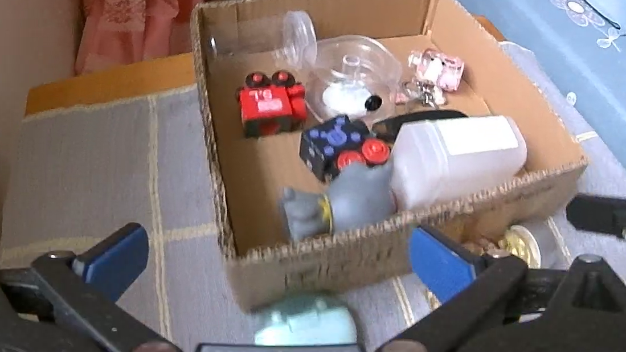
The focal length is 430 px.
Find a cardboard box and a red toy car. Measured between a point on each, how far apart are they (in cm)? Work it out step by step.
Cardboard box: at (250, 171), depth ≈ 30.4 cm
Red toy car: at (273, 106), depth ≈ 31.3 cm
Offset in the image plane ≈ 4.9 cm
Depth offset = 31.3 − 30.4 = 0.9 cm
Total distance = √(offset in the image plane² + depth offset²) = √(4.9² + 0.9²) = 5.0 cm
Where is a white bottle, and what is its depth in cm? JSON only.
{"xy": [450, 158], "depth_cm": 23.9}
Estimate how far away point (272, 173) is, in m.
0.303
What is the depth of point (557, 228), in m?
0.284
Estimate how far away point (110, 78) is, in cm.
39.8
